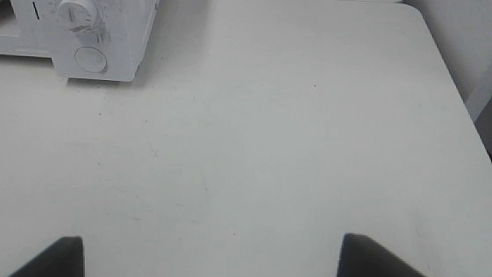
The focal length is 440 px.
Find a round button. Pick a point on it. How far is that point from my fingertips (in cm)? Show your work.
Where the fingertips would meet: pixel (211, 266), depth ~ 12.0 cm
Round button: pixel (91, 60), depth ~ 50.7 cm
Forward = object depth - fingertip depth = 50.7 - 12.0 = 38.7 cm
Right of the fingertips ~ -13.8 cm
Down from the fingertips ~ -13.7 cm
Total distance = sqrt(forward**2 + right**2 + down**2) = sqrt(38.7**2 + (-13.8)**2 + (-13.7)**2) = 43.3 cm
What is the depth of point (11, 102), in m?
0.523
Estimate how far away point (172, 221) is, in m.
0.417
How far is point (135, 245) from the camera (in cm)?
39.8
